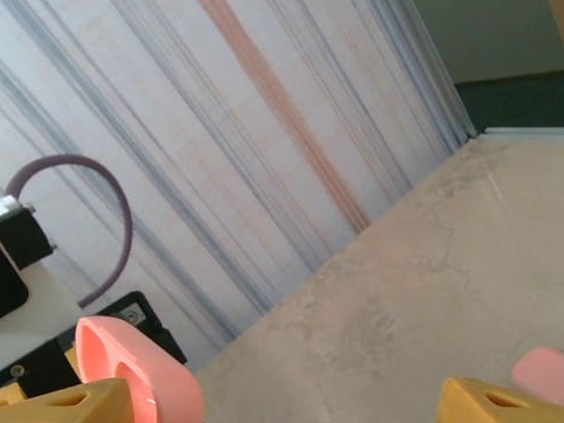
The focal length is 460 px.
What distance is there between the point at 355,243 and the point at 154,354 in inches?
25.61

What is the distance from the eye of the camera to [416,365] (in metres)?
0.459

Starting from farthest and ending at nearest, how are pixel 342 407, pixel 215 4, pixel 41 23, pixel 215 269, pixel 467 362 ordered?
pixel 215 269 → pixel 215 4 → pixel 41 23 → pixel 342 407 → pixel 467 362

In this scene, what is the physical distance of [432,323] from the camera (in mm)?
494

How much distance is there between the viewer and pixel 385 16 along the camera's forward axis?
768mm

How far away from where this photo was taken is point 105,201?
0.689 m

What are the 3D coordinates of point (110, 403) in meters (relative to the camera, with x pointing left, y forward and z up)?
(0.032, 0.082, -0.035)

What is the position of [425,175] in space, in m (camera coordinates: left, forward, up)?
(-0.265, 0.850, 0.065)

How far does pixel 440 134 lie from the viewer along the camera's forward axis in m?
0.845

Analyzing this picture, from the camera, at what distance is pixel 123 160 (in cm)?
68.8

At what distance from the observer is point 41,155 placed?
0.653 metres

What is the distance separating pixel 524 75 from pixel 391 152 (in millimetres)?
2547

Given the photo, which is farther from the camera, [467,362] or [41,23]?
[41,23]

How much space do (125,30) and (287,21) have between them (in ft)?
0.799

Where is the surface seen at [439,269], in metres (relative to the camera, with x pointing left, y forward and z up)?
(-0.194, 0.562, -0.071)

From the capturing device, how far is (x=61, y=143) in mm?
658

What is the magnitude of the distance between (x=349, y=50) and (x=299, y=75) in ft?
0.316

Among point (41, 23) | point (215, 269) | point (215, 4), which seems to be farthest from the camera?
point (215, 269)

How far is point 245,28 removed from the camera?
71.2 centimetres

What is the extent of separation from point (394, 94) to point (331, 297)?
37.9 centimetres

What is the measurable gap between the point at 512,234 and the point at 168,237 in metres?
0.488

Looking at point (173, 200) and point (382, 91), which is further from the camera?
point (382, 91)
